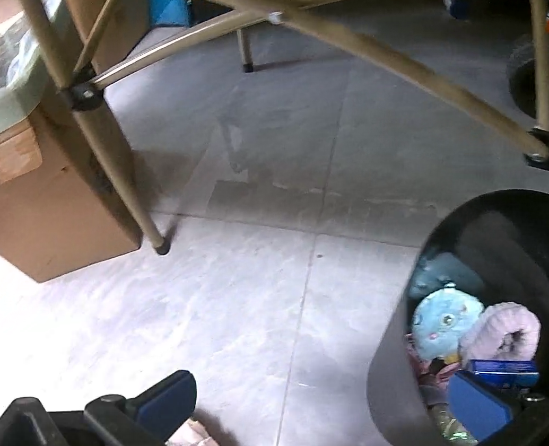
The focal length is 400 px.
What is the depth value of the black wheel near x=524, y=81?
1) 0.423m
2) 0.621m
2
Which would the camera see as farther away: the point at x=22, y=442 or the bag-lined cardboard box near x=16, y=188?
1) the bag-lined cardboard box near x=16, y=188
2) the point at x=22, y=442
1
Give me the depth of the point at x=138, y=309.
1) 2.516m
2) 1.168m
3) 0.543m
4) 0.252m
3
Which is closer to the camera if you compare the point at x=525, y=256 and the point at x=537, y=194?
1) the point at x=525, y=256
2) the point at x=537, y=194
2
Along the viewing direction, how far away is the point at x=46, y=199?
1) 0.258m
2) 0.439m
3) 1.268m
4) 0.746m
2
